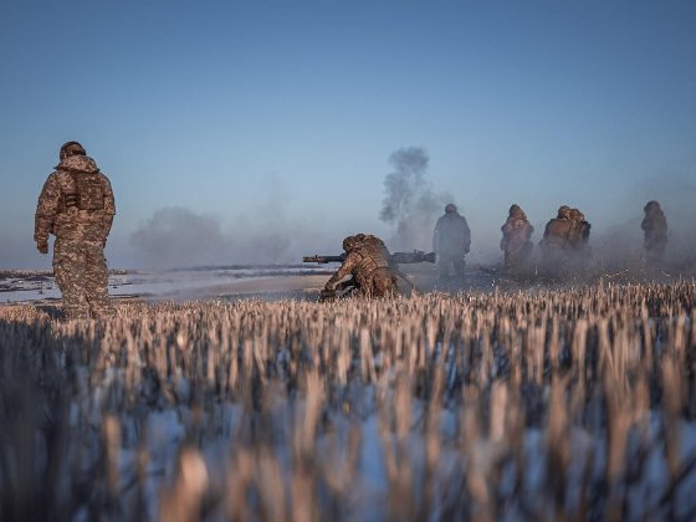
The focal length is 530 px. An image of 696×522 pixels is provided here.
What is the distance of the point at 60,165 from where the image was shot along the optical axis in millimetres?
8725

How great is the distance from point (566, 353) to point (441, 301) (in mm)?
3151

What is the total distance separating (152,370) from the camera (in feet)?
9.11

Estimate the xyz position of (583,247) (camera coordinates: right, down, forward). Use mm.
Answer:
(9849, -541, 22443)

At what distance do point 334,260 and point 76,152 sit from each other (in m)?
5.42

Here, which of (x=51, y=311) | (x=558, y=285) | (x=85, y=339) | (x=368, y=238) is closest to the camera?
(x=85, y=339)

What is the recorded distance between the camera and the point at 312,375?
1.83 m

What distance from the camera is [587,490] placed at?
1.13 metres

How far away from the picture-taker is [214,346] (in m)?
2.91

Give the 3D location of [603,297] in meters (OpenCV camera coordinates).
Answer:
(2.81, 0.41, 5.92)

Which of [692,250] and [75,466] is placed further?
[692,250]

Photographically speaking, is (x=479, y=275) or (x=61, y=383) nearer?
(x=61, y=383)

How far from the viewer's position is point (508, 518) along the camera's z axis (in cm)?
118

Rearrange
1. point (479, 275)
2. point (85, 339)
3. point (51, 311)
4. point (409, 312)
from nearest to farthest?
1. point (85, 339)
2. point (409, 312)
3. point (51, 311)
4. point (479, 275)

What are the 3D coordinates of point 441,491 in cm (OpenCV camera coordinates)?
(21, 52, 119)

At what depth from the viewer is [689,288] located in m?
6.56

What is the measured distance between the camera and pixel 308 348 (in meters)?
2.93

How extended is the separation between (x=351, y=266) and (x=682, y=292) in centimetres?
522

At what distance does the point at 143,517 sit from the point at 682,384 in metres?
1.72

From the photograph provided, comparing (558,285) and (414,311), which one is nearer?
(414,311)

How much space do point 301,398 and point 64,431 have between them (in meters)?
0.91

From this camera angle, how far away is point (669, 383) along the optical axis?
1517mm

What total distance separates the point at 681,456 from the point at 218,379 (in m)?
1.85
